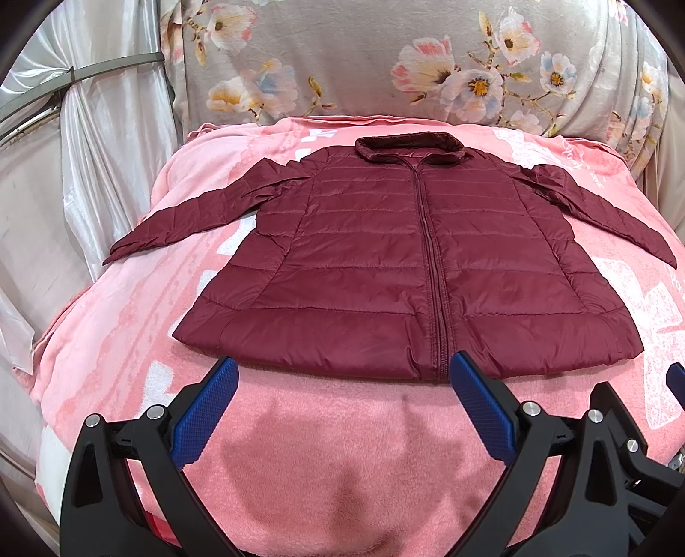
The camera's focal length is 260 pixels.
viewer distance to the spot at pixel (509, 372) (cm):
16.7
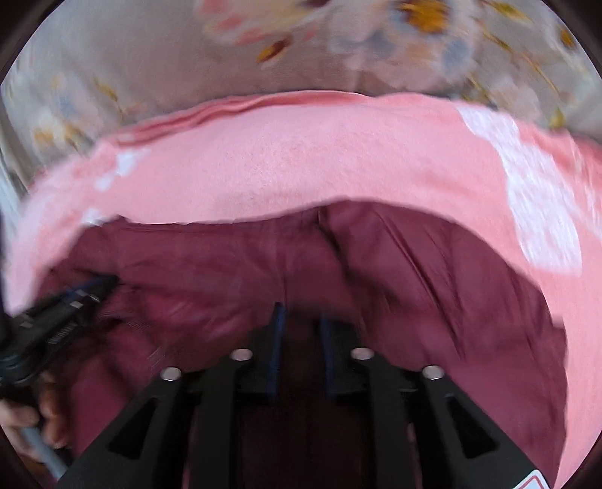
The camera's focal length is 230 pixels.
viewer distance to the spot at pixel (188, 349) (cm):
12.5
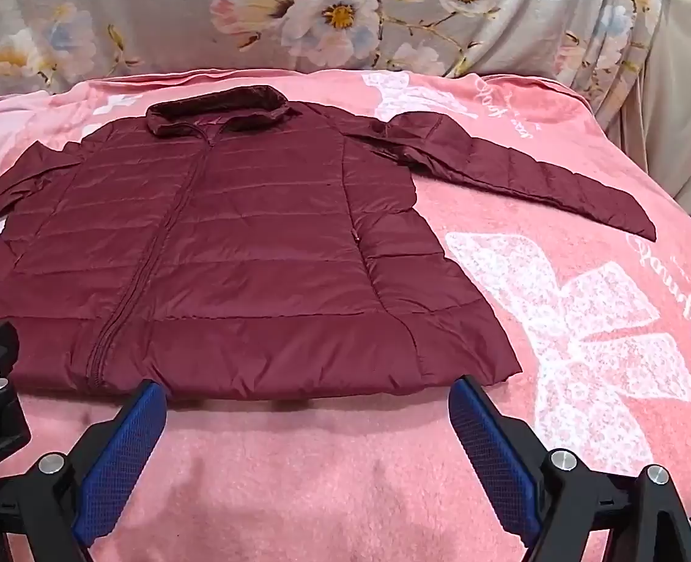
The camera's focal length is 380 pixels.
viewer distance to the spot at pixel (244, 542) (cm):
15.1
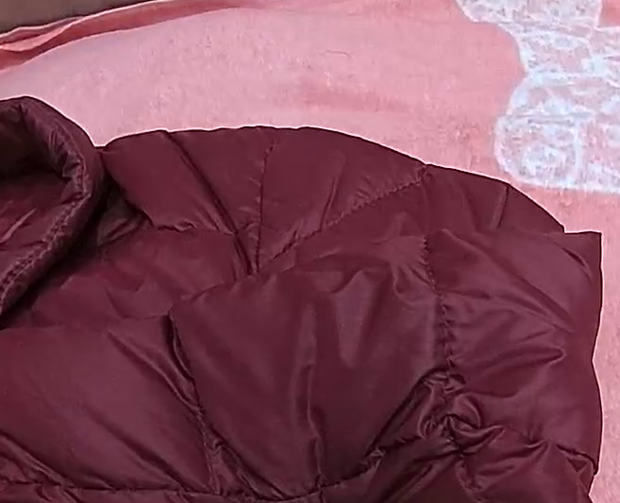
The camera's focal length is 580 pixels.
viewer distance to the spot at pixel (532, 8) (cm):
34.2
